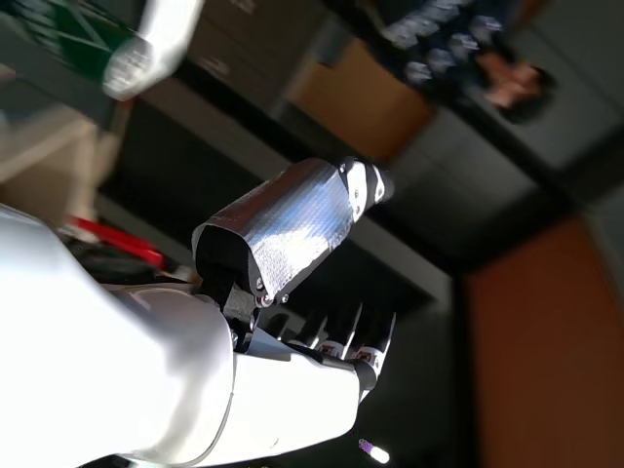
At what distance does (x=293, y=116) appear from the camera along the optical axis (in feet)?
8.43

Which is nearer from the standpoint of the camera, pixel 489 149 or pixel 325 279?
pixel 489 149

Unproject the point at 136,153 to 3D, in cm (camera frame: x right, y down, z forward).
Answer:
(-123.6, -57.4, 265.0)

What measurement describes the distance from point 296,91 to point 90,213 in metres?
1.96

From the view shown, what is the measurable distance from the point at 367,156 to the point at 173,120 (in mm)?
1252

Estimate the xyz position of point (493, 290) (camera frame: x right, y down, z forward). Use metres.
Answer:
(0.373, 0.113, 0.794)

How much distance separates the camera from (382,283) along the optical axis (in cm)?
271.1

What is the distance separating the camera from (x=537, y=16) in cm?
169.7

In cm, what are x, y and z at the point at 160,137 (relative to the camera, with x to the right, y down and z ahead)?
(-100.3, -63.8, 247.8)

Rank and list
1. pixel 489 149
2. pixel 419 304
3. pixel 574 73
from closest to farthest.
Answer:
pixel 574 73 → pixel 489 149 → pixel 419 304

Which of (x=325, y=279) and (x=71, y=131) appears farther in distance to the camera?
(x=325, y=279)

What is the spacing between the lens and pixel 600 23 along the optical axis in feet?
5.41

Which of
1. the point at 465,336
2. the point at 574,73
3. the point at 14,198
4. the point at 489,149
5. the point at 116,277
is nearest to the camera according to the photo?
the point at 14,198

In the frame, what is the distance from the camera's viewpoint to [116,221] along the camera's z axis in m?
2.91

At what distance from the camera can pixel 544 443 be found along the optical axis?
52.6cm

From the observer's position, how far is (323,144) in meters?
2.63

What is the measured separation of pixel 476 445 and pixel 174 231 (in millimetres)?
2721

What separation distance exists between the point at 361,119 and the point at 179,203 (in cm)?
144.2

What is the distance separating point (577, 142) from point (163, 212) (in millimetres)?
2697

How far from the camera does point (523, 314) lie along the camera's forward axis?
0.68 meters

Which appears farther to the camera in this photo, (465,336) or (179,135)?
(179,135)

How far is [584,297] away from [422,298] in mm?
2148

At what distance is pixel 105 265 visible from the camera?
1.29m
